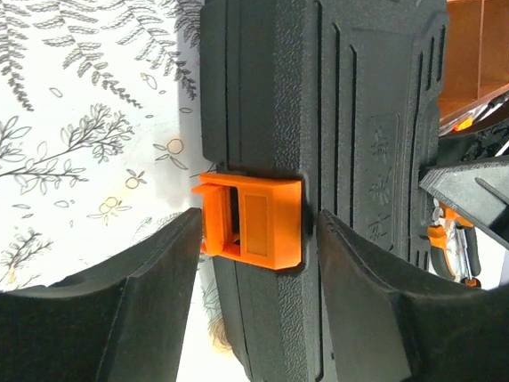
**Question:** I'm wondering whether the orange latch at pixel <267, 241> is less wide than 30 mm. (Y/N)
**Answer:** N

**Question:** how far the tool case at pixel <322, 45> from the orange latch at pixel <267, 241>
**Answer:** Roughly 79 mm in a straight line.

